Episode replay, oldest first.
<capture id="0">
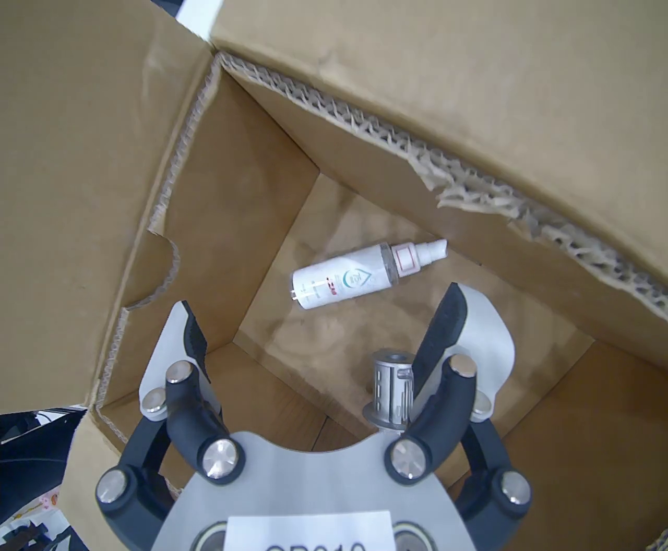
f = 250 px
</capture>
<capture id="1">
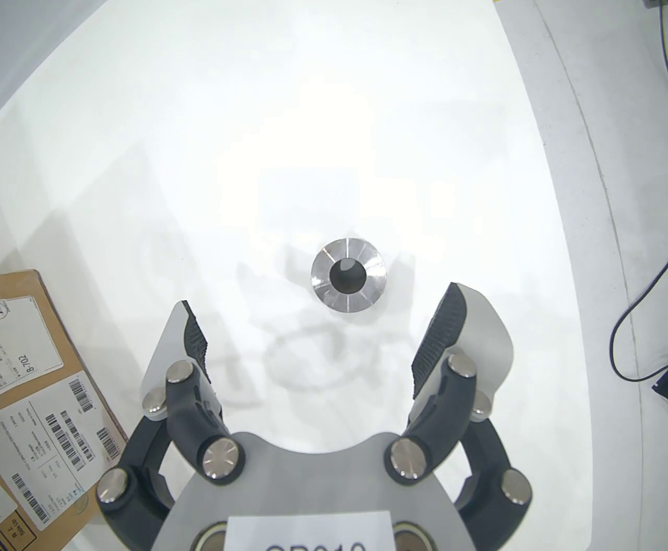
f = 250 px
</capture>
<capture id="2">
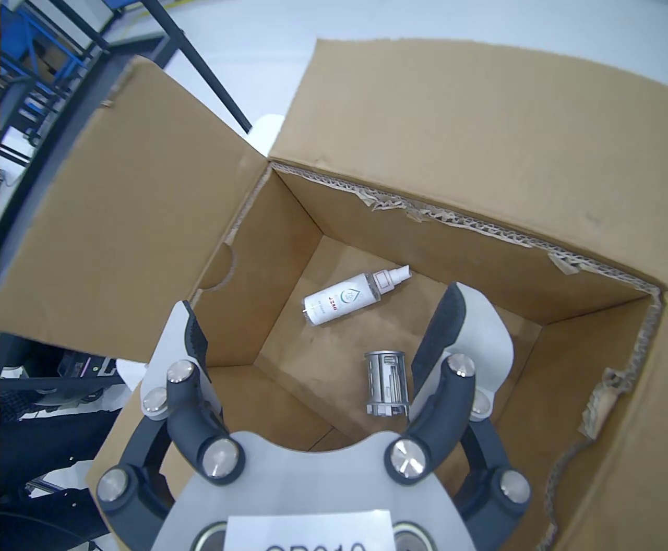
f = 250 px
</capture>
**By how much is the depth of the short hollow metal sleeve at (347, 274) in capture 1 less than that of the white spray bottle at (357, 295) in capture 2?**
17.3 centimetres.

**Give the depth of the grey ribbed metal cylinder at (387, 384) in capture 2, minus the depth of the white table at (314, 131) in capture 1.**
9.5 centimetres.

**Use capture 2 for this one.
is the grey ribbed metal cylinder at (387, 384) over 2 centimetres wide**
Yep.

